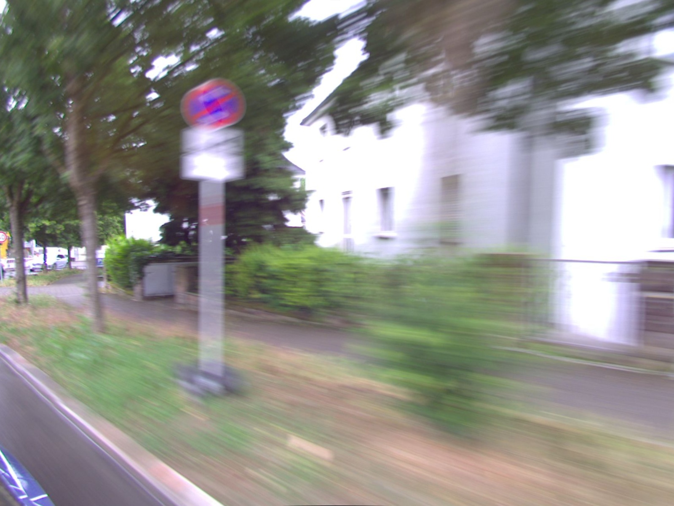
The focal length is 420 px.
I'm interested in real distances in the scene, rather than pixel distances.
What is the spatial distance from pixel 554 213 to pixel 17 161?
31.1 ft

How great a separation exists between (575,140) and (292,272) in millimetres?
5477

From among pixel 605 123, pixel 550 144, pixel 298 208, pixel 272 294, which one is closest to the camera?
pixel 605 123

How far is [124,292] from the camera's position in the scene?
1517 centimetres

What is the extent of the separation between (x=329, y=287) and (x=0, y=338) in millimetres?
5799

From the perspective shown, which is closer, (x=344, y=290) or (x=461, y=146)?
(x=461, y=146)

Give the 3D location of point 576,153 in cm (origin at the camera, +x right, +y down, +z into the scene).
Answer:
(351, -141, 615)

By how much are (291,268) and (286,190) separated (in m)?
2.60

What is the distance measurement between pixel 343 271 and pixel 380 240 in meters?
4.78

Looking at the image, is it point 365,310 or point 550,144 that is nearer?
point 550,144

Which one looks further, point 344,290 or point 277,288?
point 277,288

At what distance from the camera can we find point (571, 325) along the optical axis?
20.6ft

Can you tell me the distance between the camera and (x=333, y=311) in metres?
8.13

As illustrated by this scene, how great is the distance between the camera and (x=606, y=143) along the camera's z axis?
14.7 feet

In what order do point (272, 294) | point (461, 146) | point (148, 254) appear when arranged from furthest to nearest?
point (148, 254), point (272, 294), point (461, 146)

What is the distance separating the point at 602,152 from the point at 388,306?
402cm

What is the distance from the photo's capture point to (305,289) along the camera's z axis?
8.50 meters

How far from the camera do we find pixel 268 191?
10493 millimetres

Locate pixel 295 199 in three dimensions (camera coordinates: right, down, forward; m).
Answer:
(-1.10, -1.38, 11.21)

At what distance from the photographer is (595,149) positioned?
465 cm

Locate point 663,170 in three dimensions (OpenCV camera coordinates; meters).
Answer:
(5.50, -1.36, 7.08)

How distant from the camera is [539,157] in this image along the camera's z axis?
21.9 feet

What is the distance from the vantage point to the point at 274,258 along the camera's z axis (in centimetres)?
957
